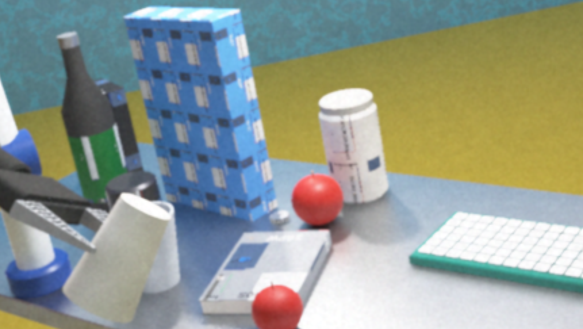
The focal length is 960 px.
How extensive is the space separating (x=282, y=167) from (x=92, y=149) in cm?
32.5

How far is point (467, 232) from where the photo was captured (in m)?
1.24

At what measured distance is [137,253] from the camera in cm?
85.1

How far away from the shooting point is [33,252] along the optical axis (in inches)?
51.58

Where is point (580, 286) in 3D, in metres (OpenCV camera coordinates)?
(0.325, 0.137, 1.086)

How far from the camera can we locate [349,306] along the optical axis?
115.2cm

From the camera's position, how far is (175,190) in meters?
1.53

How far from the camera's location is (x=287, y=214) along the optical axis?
1406 millimetres

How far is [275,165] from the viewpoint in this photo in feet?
5.31

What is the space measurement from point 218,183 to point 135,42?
0.25 m

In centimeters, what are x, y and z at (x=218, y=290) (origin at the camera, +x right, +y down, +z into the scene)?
(-9.1, 15.7, 120.0)

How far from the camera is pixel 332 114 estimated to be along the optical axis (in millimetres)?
1372
